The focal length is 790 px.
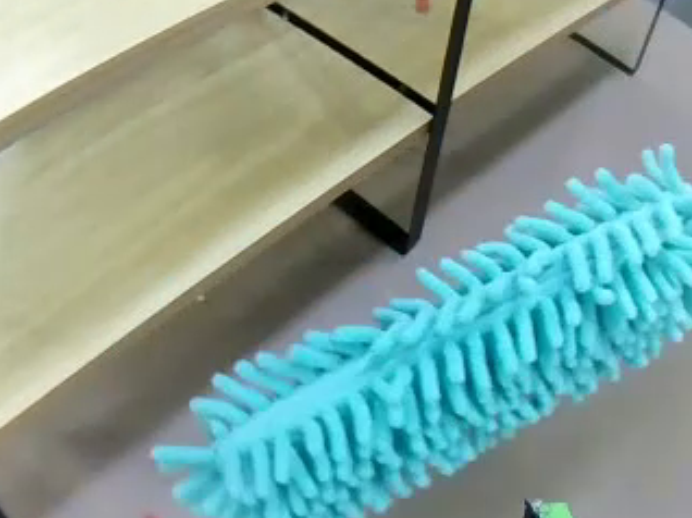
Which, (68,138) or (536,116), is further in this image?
(536,116)

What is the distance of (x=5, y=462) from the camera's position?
0.540 metres

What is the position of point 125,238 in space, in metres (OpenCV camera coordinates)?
(-0.136, -0.014, 0.477)

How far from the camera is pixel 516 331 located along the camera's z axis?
1.123 feet

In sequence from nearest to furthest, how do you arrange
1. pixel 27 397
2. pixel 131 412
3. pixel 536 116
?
1. pixel 27 397
2. pixel 131 412
3. pixel 536 116

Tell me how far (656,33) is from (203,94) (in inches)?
25.76

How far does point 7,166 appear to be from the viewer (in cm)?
51.0

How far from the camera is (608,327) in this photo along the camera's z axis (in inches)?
13.84

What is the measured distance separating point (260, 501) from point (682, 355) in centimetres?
45.7

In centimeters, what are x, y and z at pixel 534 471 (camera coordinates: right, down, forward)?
(14.5, 15.9, 57.6)

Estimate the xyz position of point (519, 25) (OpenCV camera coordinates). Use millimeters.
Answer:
(148, -200, 644)

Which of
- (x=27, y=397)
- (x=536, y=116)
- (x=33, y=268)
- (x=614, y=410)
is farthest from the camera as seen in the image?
(x=536, y=116)

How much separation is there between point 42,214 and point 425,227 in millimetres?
347

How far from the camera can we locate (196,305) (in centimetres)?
64.0

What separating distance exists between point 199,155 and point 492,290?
25.6cm

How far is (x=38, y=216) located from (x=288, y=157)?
17.0cm

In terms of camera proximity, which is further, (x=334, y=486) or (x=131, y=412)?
(x=131, y=412)

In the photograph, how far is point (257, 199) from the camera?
0.504 meters

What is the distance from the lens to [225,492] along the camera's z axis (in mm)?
345

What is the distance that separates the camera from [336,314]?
64.5 centimetres

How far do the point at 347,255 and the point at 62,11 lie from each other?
394 millimetres

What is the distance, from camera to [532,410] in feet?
1.180

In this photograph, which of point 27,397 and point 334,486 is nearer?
point 334,486
